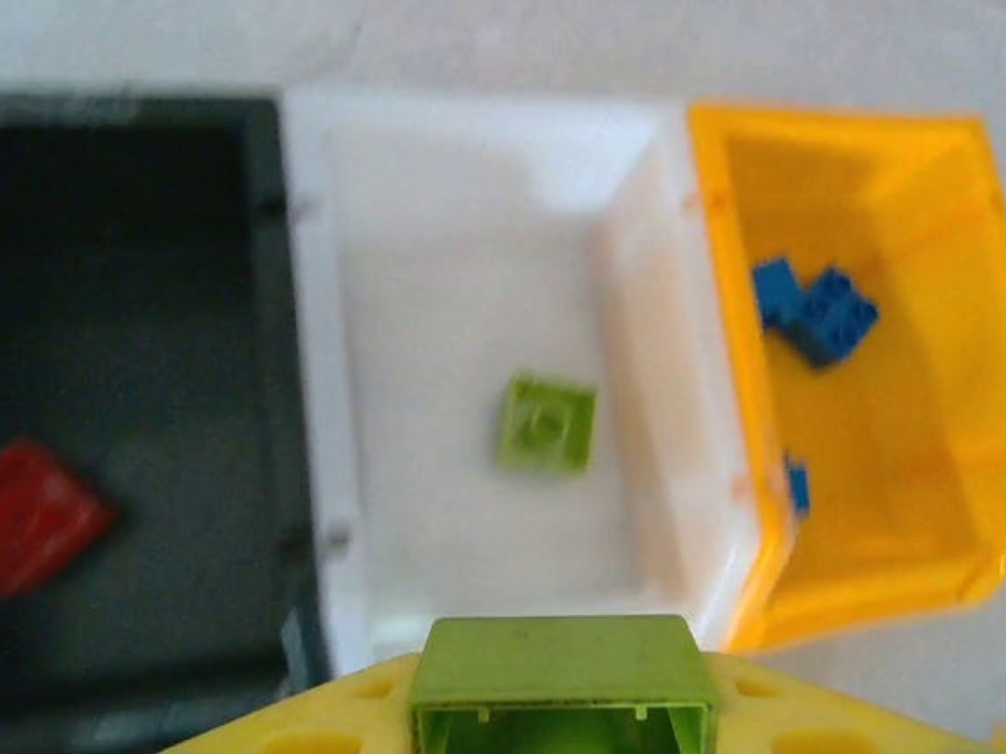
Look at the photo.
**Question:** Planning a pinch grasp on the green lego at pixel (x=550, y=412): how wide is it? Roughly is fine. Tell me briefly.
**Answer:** Around 31 millimetres, I'd say.

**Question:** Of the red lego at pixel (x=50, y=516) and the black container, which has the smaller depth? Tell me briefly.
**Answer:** The red lego, it seems.

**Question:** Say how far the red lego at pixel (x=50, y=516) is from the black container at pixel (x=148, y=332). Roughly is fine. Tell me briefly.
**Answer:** Estimated: 70 millimetres.

